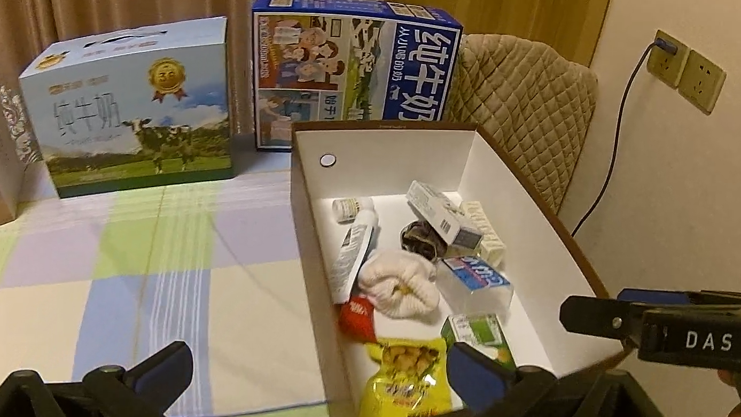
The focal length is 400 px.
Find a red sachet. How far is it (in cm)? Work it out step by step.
Position in the image: (356, 318)
Endpoints: (354, 296), (358, 341)
Span in pixels = sqrt((358 - 354)^2 + (341 - 296)^2) = 45 px
Physical span ≈ 4.5 cm
Distance = focal length * physical span / span in pixels = 400 * 4.5 / 45 = 40.0 cm
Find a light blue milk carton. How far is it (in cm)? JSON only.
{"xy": [133, 108], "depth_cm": 43.4}
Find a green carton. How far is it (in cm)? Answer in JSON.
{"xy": [478, 333], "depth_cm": 35.8}
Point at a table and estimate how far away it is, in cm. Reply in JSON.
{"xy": [64, 285], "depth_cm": 39.8}
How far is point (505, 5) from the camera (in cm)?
53.9
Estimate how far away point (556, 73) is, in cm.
60.4
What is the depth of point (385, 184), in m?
0.521
